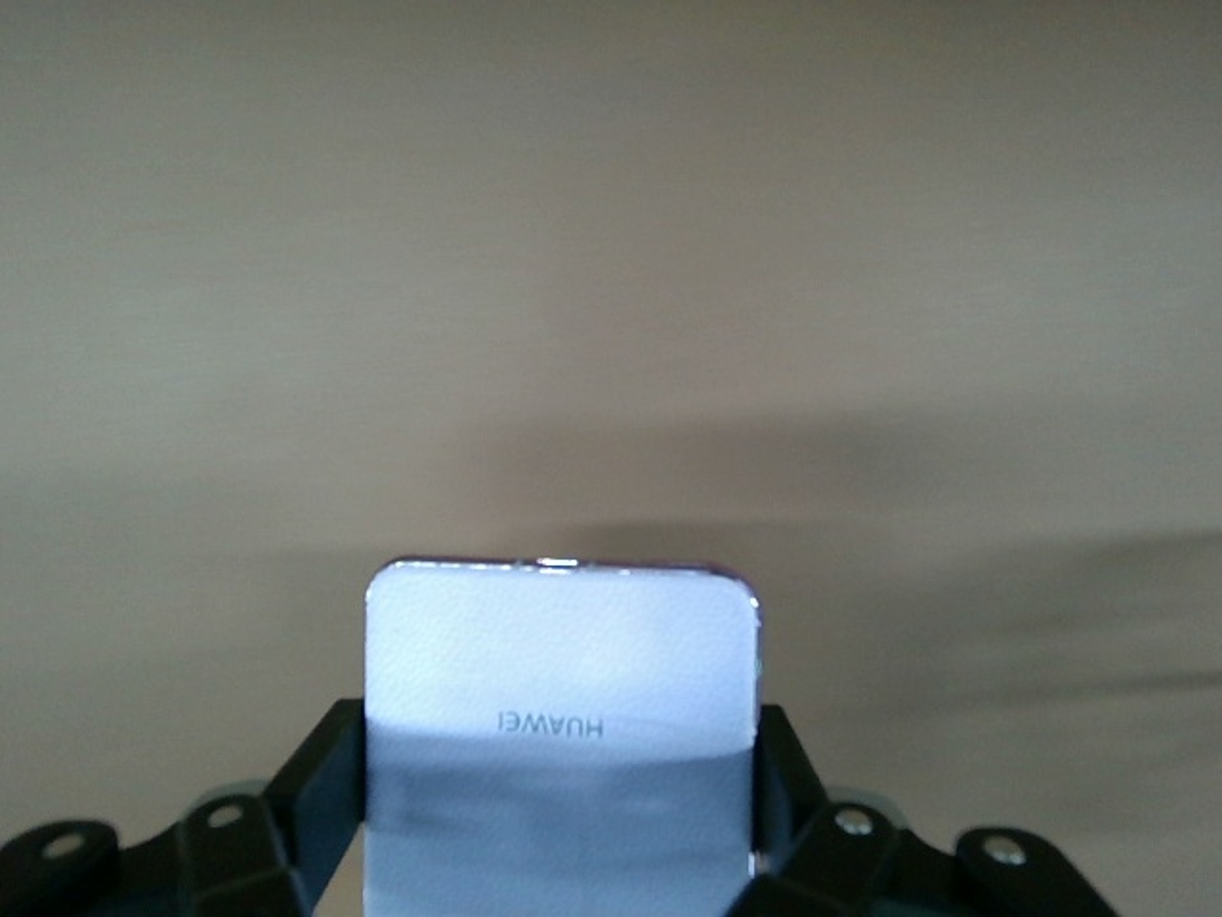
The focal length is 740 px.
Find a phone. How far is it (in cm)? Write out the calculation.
Pixel: (562, 707)
Opposite edges: (367, 737), (753, 737)
Size in pixels = 753 - 367 = 386 px
Physical size ≈ 7.1 cm
Depth = focal length · physical size / size in pixels = 740 · 7.1 / 386 = 13.6 cm
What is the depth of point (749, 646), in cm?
13.3
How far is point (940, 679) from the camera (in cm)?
23.8
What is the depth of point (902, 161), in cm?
22.4
